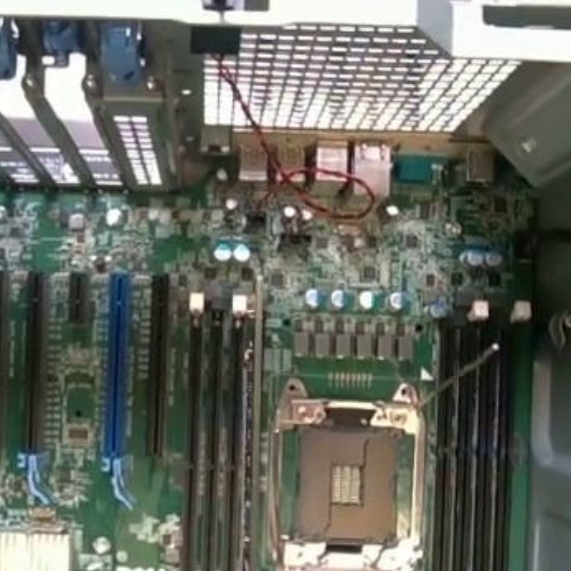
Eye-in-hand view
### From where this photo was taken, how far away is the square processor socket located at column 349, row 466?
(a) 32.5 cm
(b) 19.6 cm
a

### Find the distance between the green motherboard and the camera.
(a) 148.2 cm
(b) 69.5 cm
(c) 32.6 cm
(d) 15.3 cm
c

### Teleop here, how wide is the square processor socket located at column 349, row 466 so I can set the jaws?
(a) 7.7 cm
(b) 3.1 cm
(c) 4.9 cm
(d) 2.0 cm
c

